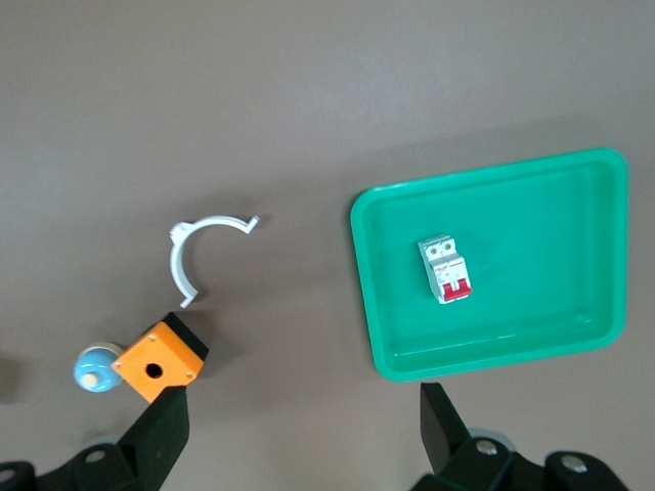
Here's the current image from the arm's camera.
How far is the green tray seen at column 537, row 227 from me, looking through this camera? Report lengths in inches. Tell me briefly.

Around 19.9 inches.

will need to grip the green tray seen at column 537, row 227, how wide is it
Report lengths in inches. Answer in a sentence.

It measures about 13.2 inches.

